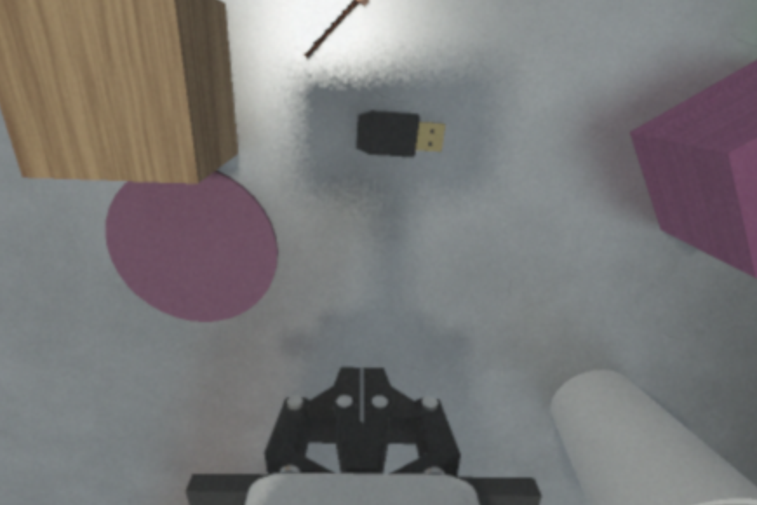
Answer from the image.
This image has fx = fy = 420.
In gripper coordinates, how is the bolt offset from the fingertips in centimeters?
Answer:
1.2 cm to the left / 11.3 cm up / 8.3 cm forward
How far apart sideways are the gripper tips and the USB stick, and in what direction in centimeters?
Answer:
1.5 cm to the right
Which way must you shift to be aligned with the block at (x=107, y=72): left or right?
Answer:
Left
